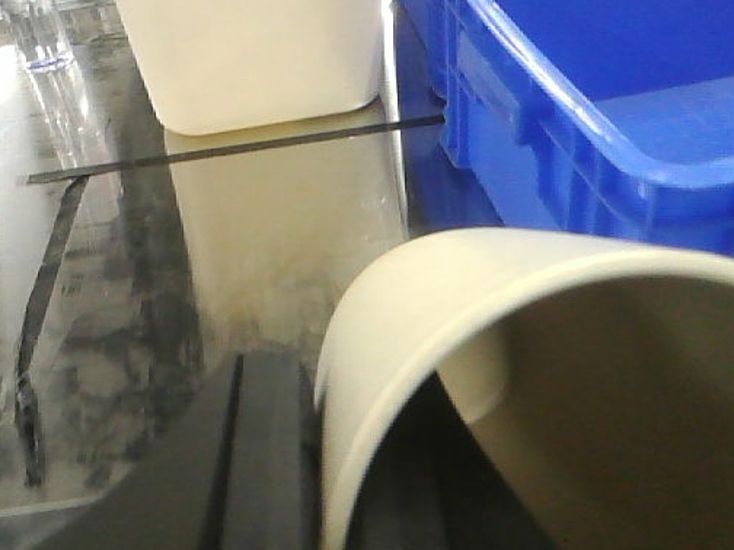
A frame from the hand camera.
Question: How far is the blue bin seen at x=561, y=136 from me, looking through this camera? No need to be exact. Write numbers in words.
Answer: fifteen inches

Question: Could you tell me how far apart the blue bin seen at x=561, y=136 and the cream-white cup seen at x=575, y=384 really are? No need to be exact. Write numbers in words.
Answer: nine inches

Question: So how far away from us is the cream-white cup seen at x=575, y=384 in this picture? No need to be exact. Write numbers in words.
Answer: six inches

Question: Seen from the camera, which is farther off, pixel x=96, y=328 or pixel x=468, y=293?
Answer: pixel x=96, y=328

